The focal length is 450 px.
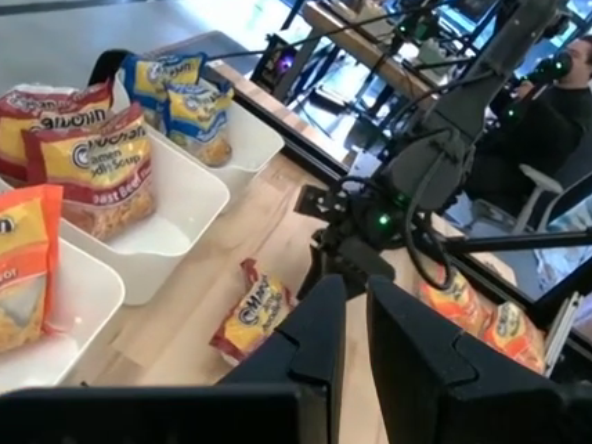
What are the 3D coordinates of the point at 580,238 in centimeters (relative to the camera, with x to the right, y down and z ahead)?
(47.2, 2.8, 72.0)

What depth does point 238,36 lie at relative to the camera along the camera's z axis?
3460 mm

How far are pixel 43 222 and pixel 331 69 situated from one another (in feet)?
10.997

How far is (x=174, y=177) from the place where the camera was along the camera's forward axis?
47.9 centimetres

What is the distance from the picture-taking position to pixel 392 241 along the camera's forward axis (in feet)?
1.487

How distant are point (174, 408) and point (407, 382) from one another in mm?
47

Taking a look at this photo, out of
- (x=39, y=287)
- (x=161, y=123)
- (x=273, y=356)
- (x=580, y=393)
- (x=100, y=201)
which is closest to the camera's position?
(x=580, y=393)

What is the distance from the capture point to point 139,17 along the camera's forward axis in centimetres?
289.1

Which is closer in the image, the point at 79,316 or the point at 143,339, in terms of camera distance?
the point at 79,316

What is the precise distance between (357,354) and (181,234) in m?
0.248

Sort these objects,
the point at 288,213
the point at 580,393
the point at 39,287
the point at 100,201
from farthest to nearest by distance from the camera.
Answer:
the point at 288,213
the point at 100,201
the point at 39,287
the point at 580,393

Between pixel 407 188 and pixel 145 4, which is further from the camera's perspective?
pixel 145 4

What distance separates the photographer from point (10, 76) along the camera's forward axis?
181.0 cm

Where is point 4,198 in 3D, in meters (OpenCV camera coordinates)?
(-0.187, -0.015, 0.292)

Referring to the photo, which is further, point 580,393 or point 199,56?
point 199,56

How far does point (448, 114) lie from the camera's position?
1.537 feet

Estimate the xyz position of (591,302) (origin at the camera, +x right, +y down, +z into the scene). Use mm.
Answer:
(2203, 599, 3233)

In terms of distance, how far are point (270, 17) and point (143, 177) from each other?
4.271m

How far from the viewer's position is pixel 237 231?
57.6cm

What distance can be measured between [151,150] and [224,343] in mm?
209

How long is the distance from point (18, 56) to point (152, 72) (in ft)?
6.001

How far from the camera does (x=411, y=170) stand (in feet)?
1.420

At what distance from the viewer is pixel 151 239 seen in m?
0.476
